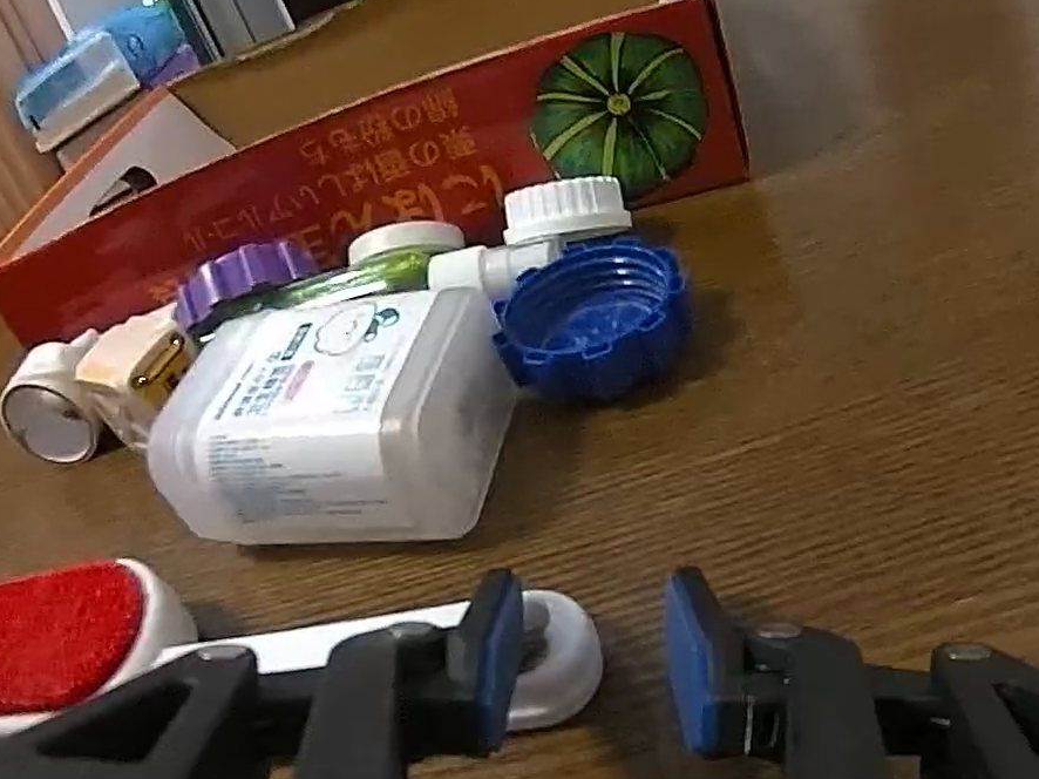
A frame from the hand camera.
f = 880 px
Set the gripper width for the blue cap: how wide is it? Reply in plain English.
For the blue cap, the width is 5.1 centimetres.

